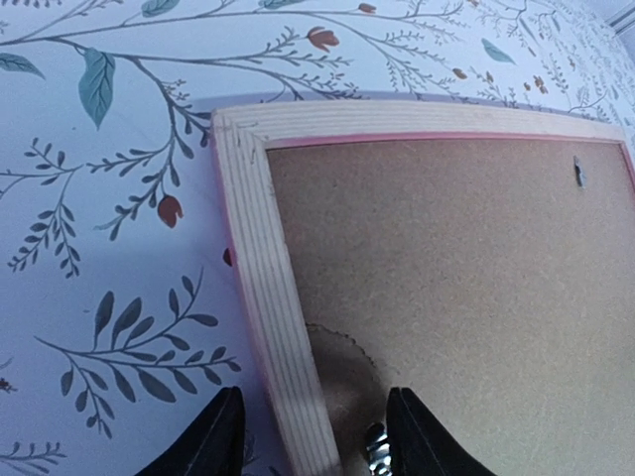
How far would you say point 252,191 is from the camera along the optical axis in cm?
9.4

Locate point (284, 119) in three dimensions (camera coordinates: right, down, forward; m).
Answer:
(-0.010, -0.036, 0.102)

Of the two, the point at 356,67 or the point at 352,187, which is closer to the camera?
the point at 352,187

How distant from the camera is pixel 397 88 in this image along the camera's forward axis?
14.4 cm

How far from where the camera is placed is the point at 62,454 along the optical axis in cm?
7.3

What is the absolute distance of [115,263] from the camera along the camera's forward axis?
0.094 metres

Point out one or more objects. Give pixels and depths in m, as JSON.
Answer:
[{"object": "board", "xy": [466, 283], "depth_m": 0.119}]

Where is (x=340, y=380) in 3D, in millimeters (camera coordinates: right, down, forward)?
(8, 47, 100)

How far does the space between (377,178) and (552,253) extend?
0.334ft

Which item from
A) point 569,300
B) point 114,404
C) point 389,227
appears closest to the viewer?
point 114,404

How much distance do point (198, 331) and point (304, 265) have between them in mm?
39

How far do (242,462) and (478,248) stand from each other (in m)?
0.117

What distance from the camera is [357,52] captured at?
0.141m

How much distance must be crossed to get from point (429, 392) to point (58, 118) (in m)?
0.169

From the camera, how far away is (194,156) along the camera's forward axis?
10.9cm

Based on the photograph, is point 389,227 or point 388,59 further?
point 388,59

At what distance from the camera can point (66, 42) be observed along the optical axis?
10.1 centimetres

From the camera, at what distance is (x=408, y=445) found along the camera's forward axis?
0.072 metres
